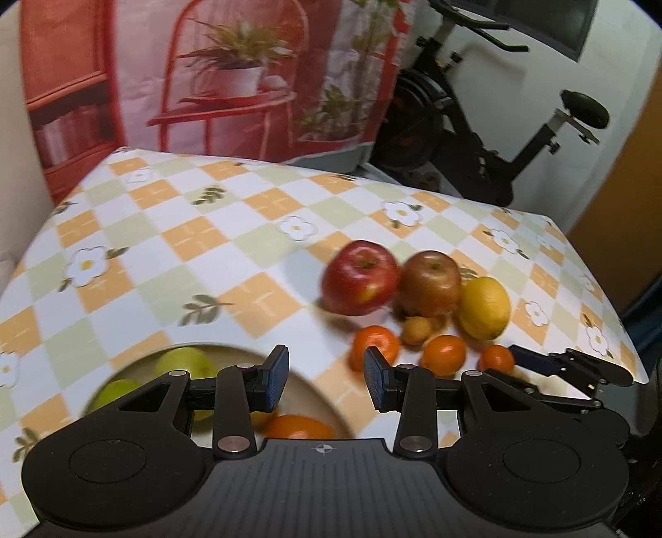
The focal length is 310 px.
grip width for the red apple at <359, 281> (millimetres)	60
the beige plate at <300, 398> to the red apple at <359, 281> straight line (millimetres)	99
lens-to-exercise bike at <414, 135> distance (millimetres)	1218
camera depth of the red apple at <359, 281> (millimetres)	238
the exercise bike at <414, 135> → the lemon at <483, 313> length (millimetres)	1193
